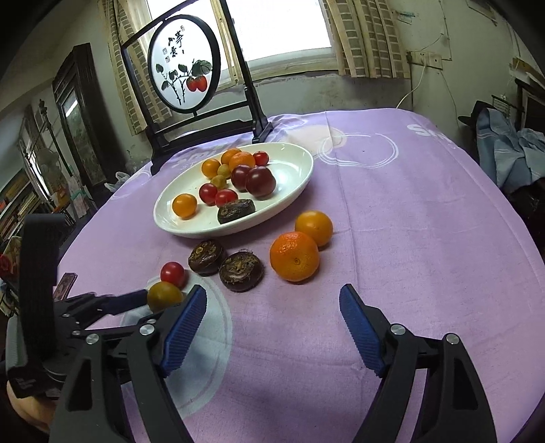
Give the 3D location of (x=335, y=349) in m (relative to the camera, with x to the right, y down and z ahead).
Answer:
(0.046, 0.087, 0.134)

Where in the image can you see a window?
[282, 27]

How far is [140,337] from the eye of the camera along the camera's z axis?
0.211 feet

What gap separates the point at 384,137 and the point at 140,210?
20.38 inches

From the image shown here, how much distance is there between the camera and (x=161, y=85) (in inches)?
17.59

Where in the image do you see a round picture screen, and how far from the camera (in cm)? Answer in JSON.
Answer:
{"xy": [185, 63], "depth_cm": 36.0}

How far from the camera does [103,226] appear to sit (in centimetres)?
38.0

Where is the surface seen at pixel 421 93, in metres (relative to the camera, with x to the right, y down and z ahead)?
(0.758, -0.711, 0.696)

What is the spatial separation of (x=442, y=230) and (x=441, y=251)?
0.032m

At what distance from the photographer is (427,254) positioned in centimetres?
16.2

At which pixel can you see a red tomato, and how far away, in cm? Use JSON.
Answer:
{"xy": [172, 273], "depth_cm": 20.2}

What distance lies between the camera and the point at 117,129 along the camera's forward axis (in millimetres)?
1174

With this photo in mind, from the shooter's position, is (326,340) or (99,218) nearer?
(326,340)

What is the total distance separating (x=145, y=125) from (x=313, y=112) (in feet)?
3.125

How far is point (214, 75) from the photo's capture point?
35.9cm

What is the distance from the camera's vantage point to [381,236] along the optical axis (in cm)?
19.4

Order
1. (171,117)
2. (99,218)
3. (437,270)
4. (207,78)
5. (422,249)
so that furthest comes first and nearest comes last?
(171,117) > (99,218) > (207,78) > (422,249) > (437,270)

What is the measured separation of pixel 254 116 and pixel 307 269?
16.35 inches

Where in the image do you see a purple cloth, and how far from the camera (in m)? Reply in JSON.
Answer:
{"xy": [391, 211], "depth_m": 0.213}

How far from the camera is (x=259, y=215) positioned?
21.6 centimetres

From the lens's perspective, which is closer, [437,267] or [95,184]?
[437,267]
